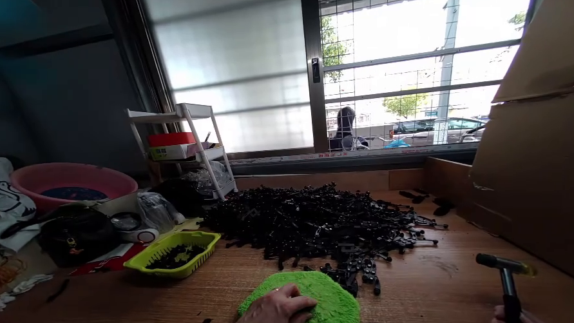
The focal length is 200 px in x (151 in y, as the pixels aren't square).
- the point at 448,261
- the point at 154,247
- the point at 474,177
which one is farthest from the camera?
the point at 474,177

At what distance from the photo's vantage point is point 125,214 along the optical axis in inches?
28.17

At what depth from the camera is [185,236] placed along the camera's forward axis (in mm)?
575

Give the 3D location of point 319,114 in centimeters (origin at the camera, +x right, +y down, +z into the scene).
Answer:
(14.6, -27.6, 94.9)

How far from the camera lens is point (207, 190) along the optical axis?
87.8 cm

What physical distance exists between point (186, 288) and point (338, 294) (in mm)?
327

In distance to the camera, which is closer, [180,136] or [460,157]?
[180,136]

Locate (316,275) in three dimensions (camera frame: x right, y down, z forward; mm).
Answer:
(59, 304, 376)

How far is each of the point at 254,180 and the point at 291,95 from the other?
22.47 inches

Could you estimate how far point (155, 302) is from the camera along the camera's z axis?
1.218 ft

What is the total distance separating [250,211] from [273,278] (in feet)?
0.976

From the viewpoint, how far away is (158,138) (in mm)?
853

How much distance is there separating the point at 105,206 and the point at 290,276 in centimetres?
74.5

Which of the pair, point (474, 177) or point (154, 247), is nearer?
point (154, 247)

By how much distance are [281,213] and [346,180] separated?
0.480 meters

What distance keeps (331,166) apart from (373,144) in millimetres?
1178

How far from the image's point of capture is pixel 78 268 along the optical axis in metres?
0.512

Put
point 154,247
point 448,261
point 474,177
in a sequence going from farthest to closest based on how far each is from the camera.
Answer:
point 474,177, point 154,247, point 448,261

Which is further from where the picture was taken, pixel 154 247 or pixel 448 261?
pixel 154 247

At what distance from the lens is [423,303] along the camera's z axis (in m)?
0.320

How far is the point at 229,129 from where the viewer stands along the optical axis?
1.094 m

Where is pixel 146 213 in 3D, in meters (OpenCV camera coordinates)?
(-0.473, 0.231, 0.646)

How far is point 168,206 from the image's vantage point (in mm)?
709
